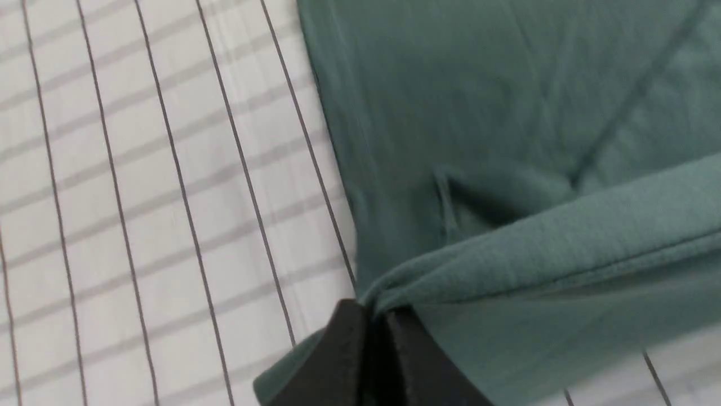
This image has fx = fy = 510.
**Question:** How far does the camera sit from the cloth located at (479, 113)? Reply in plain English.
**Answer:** The camera is separated from the cloth located at (479, 113) by 32.8 centimetres.

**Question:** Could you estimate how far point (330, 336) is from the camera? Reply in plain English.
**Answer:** Point (330, 336) sits 9.6 centimetres from the camera.

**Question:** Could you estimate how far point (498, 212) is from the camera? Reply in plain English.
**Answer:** As far as I can tell, point (498, 212) is 30.6 centimetres from the camera.

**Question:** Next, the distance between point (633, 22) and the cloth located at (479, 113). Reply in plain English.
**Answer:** The estimated distance from the cloth located at (479, 113) to point (633, 22) is 10.7 centimetres.

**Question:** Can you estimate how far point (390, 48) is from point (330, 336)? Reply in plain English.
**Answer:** Straight-line distance, point (330, 336) to point (390, 48): 28.6 centimetres.

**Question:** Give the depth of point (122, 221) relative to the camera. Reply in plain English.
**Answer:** The range from the camera to point (122, 221) is 36.6 centimetres.

